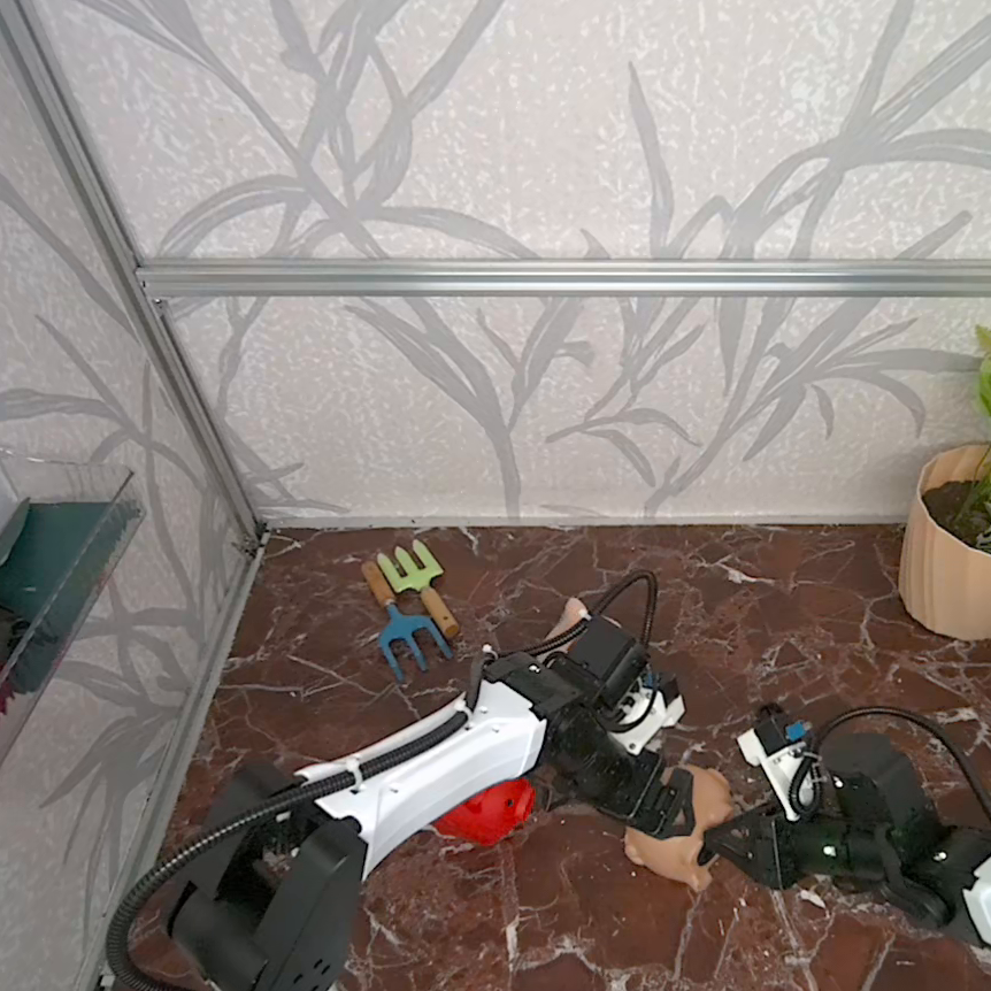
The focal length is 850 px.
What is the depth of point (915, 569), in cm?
104.8
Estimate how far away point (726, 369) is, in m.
1.086
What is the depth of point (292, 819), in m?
0.497
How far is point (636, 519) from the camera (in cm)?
125.7
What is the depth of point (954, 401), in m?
1.125
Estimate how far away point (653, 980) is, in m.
0.835
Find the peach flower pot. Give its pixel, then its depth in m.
(953, 584), 1.004 m
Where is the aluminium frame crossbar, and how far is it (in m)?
(167, 282), 0.949 m
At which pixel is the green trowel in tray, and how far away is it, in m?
(48, 561), 0.769 m
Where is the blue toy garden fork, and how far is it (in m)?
(397, 627), 1.100 m
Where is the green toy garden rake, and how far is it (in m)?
(421, 577), 1.159 m
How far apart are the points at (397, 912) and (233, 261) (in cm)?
73.9
